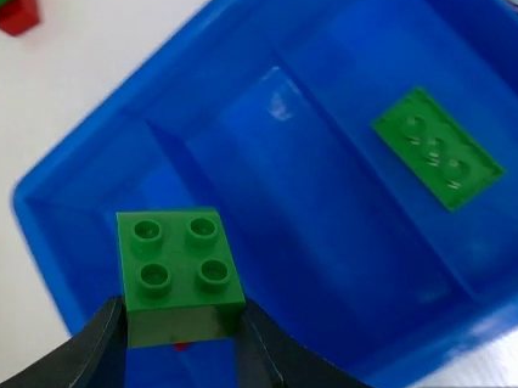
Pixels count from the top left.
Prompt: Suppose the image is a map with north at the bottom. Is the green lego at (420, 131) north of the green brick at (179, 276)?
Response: no

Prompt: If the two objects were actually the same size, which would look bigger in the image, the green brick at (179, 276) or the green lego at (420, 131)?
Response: the green brick

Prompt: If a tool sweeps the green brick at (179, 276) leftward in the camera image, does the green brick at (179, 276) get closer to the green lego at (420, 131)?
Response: no

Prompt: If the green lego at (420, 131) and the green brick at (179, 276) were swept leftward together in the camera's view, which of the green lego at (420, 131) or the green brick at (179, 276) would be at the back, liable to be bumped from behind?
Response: the green lego

